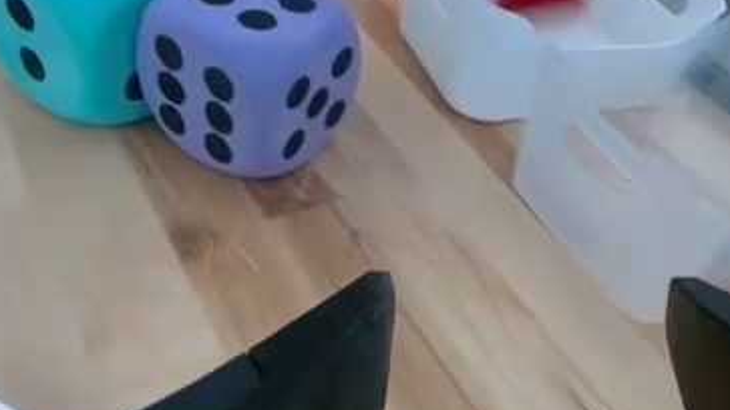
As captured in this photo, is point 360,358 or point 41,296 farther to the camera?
point 41,296

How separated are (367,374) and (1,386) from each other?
0.691ft

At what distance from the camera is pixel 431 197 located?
35.2 cm

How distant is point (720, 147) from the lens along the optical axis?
16.73 inches

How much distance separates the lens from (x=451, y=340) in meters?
0.289

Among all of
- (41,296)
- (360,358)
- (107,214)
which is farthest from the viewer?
(107,214)

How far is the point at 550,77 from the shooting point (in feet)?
1.030

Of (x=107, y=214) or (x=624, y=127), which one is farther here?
(x=624, y=127)

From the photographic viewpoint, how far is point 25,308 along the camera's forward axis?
27.6 cm

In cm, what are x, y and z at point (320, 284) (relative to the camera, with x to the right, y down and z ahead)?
(-1.9, 3.6, 30.3)

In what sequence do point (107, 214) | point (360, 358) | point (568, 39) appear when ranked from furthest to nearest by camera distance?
point (568, 39)
point (107, 214)
point (360, 358)

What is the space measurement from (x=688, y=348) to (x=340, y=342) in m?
0.052

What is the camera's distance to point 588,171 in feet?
0.993

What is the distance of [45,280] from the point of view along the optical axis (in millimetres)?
286

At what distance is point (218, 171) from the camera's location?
0.343m

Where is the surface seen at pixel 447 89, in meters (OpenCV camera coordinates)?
(0.052, -0.072, 0.405)

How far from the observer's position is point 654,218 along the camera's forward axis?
273 mm

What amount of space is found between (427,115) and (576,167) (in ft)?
0.390

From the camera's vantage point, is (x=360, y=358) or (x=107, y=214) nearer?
(x=360, y=358)

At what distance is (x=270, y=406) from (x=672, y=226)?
24.3 centimetres

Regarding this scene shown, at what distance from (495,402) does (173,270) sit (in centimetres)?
14.8

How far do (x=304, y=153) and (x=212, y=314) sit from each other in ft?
0.326

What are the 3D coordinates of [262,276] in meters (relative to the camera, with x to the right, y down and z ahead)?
(-0.044, 0.031, 0.301)
